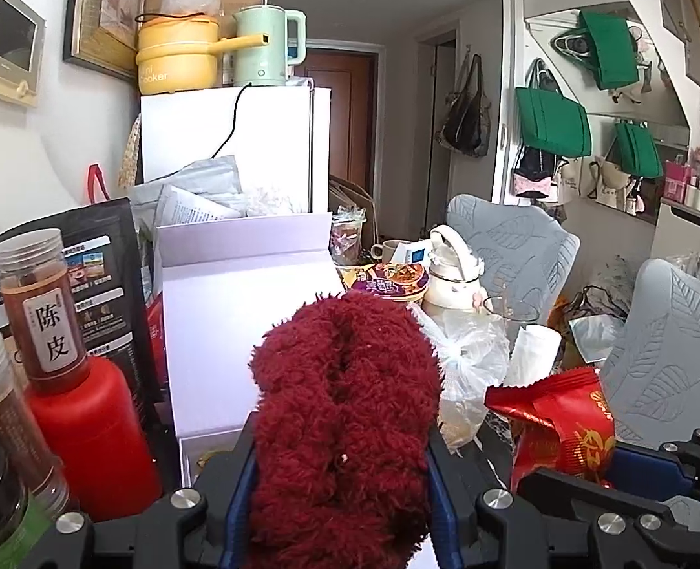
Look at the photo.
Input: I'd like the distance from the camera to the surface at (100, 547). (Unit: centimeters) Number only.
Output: 5.6
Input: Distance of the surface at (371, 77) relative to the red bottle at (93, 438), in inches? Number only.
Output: 160.9
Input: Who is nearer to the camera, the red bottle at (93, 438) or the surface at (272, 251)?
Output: red bottle at (93, 438)
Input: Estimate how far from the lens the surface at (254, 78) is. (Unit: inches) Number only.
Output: 37.1
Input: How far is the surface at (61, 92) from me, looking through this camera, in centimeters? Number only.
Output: 53.6
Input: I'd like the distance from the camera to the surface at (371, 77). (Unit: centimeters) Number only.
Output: 364.0
